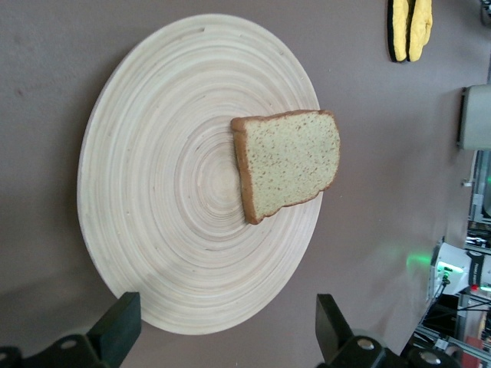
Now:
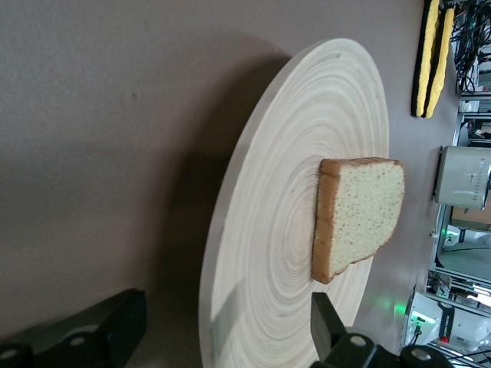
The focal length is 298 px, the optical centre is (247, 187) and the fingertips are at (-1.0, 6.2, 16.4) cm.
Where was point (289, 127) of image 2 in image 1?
[166, 97]
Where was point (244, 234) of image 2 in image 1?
[132, 182]
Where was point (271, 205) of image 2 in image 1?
[170, 160]
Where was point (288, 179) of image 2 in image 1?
[188, 138]
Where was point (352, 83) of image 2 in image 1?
[241, 48]
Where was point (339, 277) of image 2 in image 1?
[276, 220]
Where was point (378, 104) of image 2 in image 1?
[287, 61]
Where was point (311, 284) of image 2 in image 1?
[247, 226]
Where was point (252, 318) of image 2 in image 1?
[165, 247]
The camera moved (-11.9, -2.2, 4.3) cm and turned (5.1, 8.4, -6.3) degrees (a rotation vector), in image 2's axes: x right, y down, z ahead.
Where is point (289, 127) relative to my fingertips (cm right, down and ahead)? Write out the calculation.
Match in image 1: (166, 97)
Lens distortion: small
Corrected for the turn = (166, 97) rotated by (-5.1, -8.4, 6.3) degrees = (129, 111)
Parallax in x = 129 - 289 = -160 px
Pixels from centre = 129 - 247 = -118 px
Depth = (focal length * move right - pixels from centre * move ahead) / parallax = (298 * (-11.9) - (-118) * 4.3) / (-160) = (-3546.2 - (-507.4)) / (-160) = -3038.8 / (-160) = 19.0 cm
Right of the camera = (x - centre x) * depth / focal length = (289 - 247) * 19.0 / 298 = 2.7 cm
Down from the camera = (y - centre y) * depth / focal length = (127 - 187) * 19.0 / 298 = -3.8 cm
Offset = (right, down, depth) - fingertips = (2.7, -3.8, 19.0) - (-1.0, 6.2, 16.4) = (3.7, -10.0, 2.6) cm
Between the fingers? no
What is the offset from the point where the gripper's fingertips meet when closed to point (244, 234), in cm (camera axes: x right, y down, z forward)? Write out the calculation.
Match in image 1: (132, 182)
Lens distortion: small
Corrected for the turn = (132, 182) rotated by (-5.1, -8.4, 6.3) degrees = (78, 193)
Parallax in x = 78 - 244 = -166 px
Pixels from centre = 78 - 247 = -169 px
Depth = (focal length * move right - pixels from centre * move ahead) / parallax = (298 * (-11.9) - (-169) * 4.3) / (-166) = (-3546.2 - (-726.7)) / (-166) = -2819.5 / (-166) = 17.0 cm
Right of the camera = (x - centre x) * depth / focal length = (244 - 247) * 17.0 / 298 = -0.2 cm
Down from the camera = (y - centre y) * depth / focal length = (234 - 187) * 17.0 / 298 = 2.7 cm
Offset = (right, down, depth) - fingertips = (-0.2, 2.7, 17.0) - (-1.0, 6.2, 16.4) = (0.8, -3.5, 0.6) cm
Between the fingers? no
